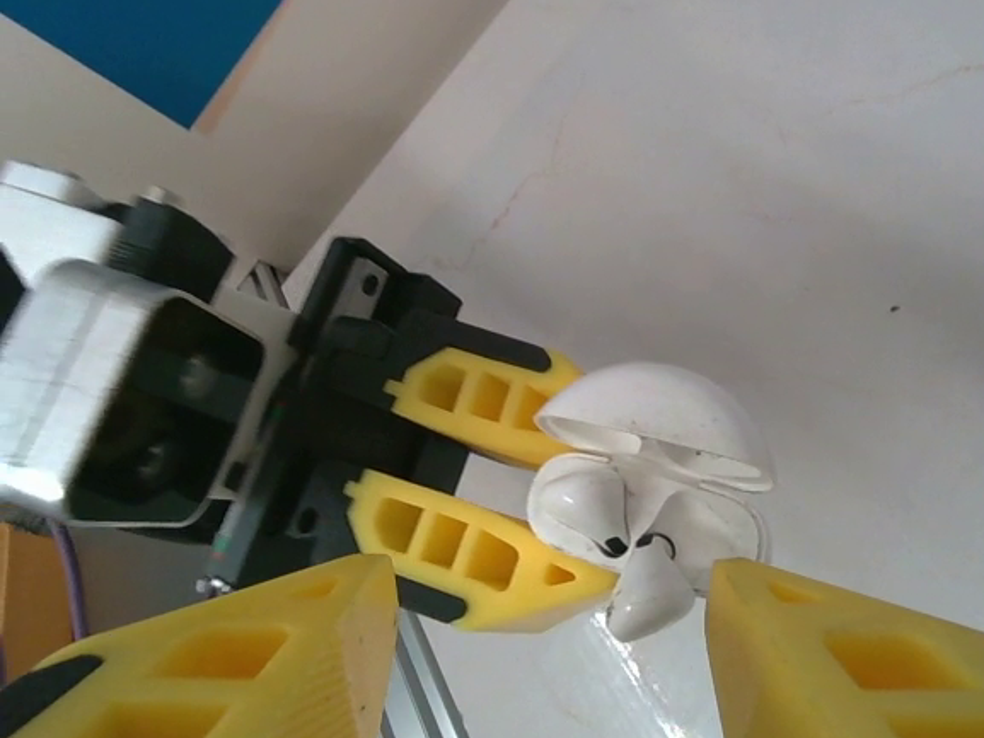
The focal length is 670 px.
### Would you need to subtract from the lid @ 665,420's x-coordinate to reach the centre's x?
yes

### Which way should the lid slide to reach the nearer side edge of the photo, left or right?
right

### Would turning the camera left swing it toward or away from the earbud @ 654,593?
away from

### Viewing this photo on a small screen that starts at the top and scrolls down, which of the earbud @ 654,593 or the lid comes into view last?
the earbud

